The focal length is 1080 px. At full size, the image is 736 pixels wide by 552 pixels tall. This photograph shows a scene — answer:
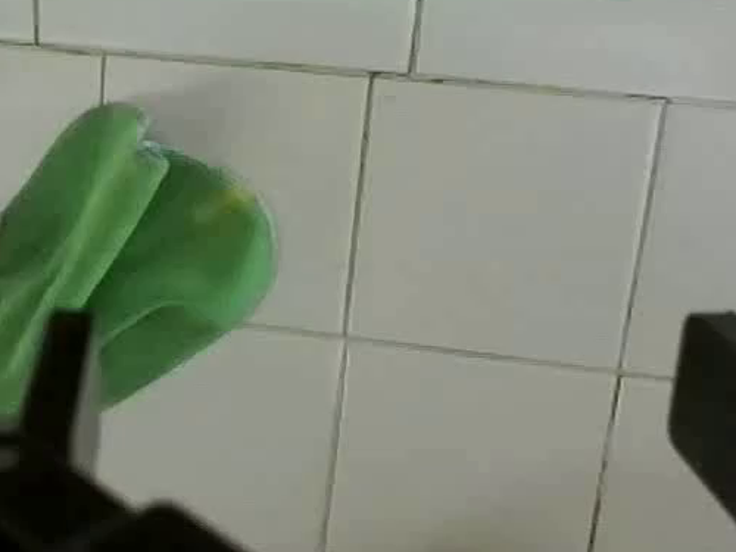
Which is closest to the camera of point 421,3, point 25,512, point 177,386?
point 25,512

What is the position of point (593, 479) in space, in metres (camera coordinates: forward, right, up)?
(0.479, 0.092, -0.085)

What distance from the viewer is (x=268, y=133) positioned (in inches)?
17.60

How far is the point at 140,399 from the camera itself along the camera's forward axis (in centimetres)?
48.0

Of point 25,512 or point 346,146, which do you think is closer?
point 25,512

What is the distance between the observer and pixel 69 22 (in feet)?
1.437

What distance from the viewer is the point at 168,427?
483 millimetres

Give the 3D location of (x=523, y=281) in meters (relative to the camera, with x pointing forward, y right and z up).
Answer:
(0.458, 0.062, -0.002)

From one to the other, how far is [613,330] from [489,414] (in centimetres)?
6.1

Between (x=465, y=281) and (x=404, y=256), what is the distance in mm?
27

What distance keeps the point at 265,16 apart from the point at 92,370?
317mm

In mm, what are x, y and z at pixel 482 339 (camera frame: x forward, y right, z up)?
(465, 46, -26)

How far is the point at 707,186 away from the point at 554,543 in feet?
0.539

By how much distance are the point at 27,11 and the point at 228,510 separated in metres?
0.239

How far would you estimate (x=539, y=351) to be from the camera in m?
0.465

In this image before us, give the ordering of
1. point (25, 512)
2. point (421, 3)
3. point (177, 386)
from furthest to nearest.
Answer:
point (177, 386), point (421, 3), point (25, 512)

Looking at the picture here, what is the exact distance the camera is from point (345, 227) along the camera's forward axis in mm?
456

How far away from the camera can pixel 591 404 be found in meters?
0.471

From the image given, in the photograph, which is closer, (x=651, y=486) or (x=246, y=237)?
(x=246, y=237)

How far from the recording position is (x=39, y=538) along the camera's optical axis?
0.096 meters

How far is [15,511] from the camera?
10.3 centimetres

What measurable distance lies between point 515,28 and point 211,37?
0.121 m
